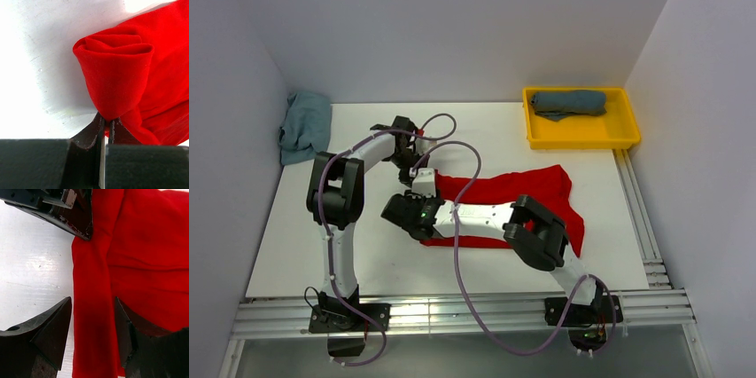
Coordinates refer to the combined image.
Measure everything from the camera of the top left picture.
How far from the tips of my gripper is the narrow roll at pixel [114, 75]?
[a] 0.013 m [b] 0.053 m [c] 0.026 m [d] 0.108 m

[b]

